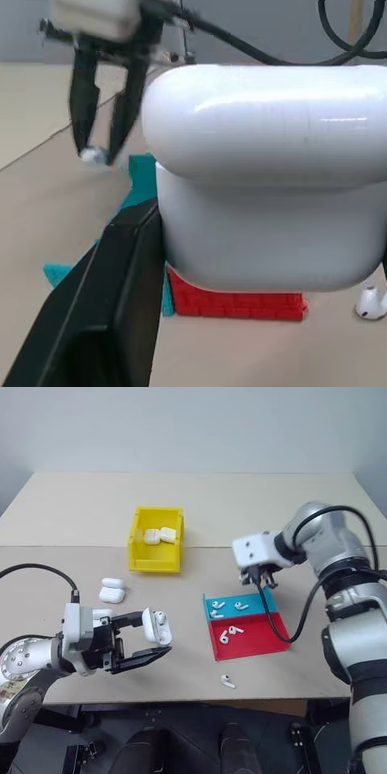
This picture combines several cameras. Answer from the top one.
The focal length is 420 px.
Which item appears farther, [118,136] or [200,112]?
[118,136]

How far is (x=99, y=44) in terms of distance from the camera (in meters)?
0.25

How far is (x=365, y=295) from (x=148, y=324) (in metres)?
0.20

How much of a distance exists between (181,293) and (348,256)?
163mm

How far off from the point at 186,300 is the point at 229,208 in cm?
16.5

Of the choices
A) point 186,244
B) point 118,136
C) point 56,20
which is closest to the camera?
point 186,244

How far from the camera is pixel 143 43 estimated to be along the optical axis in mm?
253

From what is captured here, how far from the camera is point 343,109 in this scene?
6.7 centimetres

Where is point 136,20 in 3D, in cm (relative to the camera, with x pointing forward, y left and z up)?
(23.2, 3.1, 9.5)

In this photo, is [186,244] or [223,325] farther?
[223,325]

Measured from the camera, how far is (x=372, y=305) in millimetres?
231

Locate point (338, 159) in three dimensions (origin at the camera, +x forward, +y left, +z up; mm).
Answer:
(69, -24, 6)

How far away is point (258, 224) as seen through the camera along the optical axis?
8.4cm

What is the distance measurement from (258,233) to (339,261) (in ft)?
0.06

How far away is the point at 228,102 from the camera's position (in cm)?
6.9

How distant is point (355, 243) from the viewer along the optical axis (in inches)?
3.24

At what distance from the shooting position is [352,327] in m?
0.22

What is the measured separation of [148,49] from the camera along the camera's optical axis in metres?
0.26

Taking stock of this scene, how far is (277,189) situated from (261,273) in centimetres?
1.9

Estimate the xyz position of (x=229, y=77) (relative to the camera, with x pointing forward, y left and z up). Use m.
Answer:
(0.072, -0.006, 0.020)

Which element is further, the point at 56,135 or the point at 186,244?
the point at 56,135

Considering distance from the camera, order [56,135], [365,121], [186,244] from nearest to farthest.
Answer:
[365,121] → [186,244] → [56,135]
